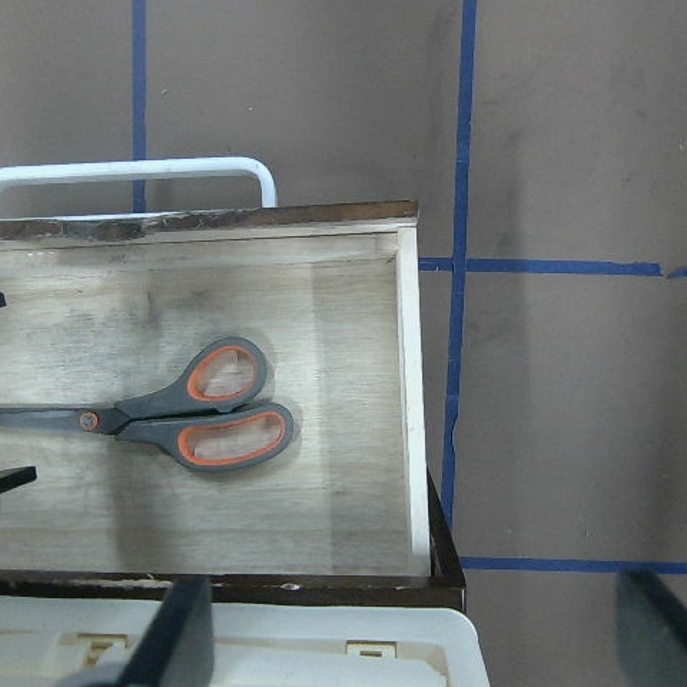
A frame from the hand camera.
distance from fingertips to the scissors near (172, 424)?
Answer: 10.4 inches
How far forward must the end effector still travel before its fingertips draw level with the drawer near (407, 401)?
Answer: 7.7 inches
